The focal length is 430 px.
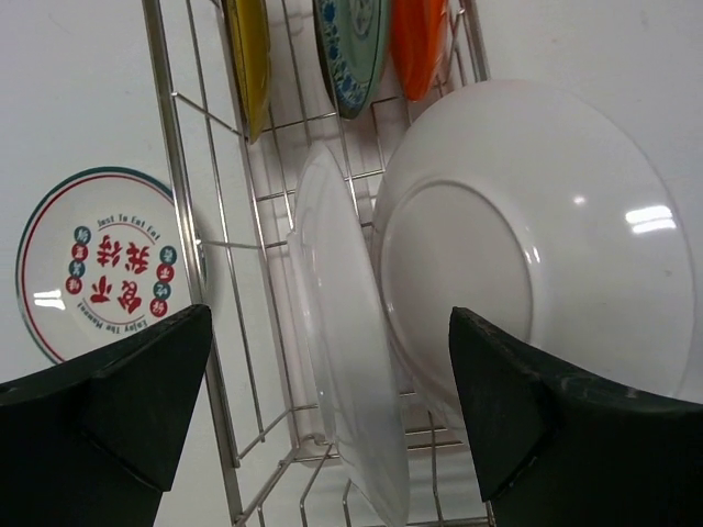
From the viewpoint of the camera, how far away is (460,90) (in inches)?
8.50

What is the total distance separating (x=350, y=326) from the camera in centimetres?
15.6

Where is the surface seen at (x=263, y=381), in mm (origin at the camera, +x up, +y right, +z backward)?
(-101, -71, -381)

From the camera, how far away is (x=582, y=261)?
0.160 meters

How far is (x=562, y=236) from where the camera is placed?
0.164 metres

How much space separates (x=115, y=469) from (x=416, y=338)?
17.5cm

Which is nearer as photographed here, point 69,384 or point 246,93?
point 69,384

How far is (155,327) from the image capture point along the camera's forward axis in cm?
11.9

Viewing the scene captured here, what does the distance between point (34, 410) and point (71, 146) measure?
44.0 centimetres

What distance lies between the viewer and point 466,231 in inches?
7.85

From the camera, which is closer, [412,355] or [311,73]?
[412,355]

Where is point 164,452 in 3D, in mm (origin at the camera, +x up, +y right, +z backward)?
(-48, -47, -112)

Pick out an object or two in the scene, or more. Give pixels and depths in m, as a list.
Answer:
- red-marked plate (93, 264): 0.413 m
- thin white plate (346, 362): 0.158 m
- yellow plate (247, 55): 0.225 m
- orange plate (417, 44): 0.224 m
- teal plate (354, 49): 0.300 m
- larger white plate (527, 242): 0.173 m

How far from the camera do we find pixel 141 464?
100 millimetres

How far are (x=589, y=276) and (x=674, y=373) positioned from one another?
0.043 meters

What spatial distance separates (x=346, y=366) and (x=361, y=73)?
0.214 meters

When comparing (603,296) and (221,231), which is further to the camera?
(221,231)

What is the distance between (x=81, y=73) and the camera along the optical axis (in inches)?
16.47
